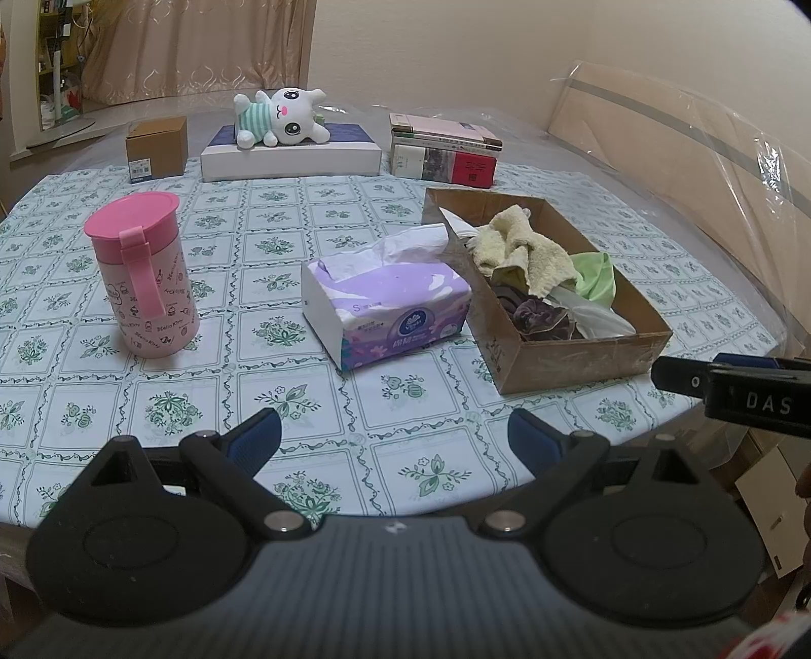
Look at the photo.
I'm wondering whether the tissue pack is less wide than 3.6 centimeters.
No.
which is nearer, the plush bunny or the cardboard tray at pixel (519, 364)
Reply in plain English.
The cardboard tray, by the look of it.
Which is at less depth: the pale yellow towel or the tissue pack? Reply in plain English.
That's the tissue pack.
